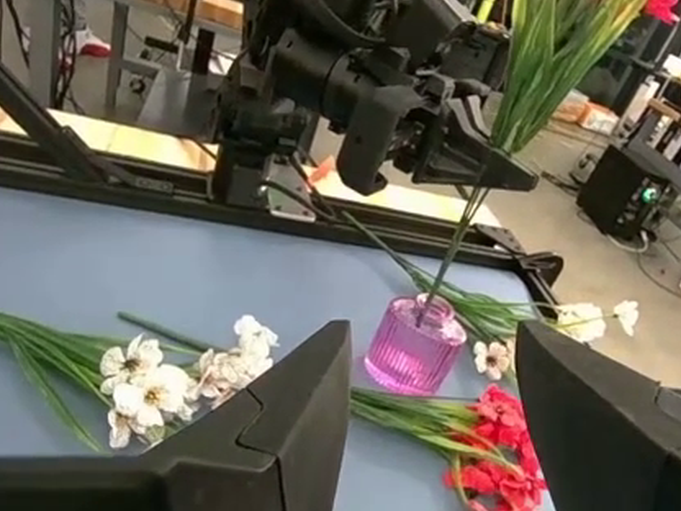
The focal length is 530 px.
Reading the image from right to left, which do you come to first, the pink vase at pixel 414,343 or the red flower spray at pixel 536,69?
the red flower spray
In a mirror-image copy of the picture, is the red flower spray at pixel 536,69 farther left than the pink vase at pixel 414,343?
yes
With pixel rows counted downward from the top edge, which has the smaller row number, the red flower spray at pixel 536,69 or the pink vase at pixel 414,343?
the red flower spray
